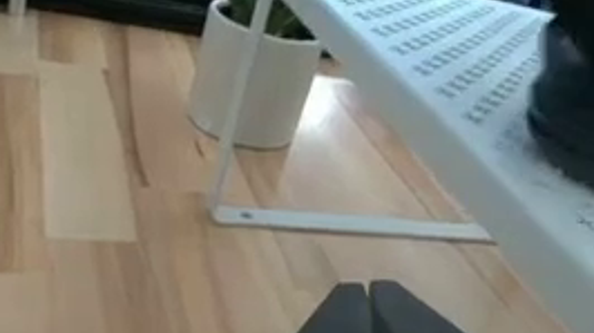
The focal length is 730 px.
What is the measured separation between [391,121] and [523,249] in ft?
0.219

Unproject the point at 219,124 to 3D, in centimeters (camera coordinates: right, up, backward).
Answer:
(-4.8, 2.6, -45.4)

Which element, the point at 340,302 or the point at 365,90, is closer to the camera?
the point at 340,302

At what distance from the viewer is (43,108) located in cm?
42.9

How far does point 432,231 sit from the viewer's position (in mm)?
428

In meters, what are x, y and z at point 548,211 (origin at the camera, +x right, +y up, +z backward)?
(0.054, -0.010, -0.154)

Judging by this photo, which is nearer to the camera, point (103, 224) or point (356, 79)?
point (356, 79)

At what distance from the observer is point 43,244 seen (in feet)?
1.048

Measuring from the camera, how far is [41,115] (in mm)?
423

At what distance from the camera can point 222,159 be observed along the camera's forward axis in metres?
0.362

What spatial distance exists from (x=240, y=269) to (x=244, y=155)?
11.9 cm

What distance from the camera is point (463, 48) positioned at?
0.262 m

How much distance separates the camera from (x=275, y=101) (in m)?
0.448

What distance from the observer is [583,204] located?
0.532 feet

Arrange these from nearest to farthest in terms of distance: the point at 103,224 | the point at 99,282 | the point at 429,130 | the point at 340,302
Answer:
the point at 340,302 → the point at 429,130 → the point at 99,282 → the point at 103,224

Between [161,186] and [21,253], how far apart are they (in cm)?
9.6

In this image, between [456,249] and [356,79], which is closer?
[356,79]

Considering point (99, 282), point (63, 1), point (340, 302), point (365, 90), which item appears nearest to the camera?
point (340, 302)

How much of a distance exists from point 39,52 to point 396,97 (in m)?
0.361

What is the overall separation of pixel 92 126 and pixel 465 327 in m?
0.238

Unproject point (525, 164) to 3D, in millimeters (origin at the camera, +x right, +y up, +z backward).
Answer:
(55, 0, -175)

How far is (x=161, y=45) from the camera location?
22.77 inches

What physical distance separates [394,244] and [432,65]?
0.192 m
